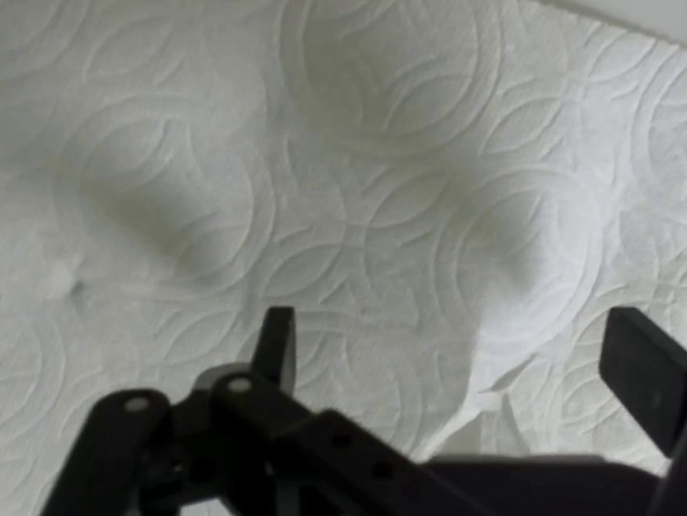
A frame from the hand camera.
* **depth offset the spot at (34, 77) relative to the spot at (474, 489):** 2.3 inches
* **closer: the spot at (422, 293) or the spot at (573, 480):** The spot at (573, 480)
* **the spot at (622, 26) observed depth:** 6.6 inches
* **the spot at (391, 350) depth value:** 6.8 inches
* **line length the spot at (34, 77) to the spot at (294, 341):** 3.8 inches
* **the spot at (294, 341) distance from lens:** 6.2 inches
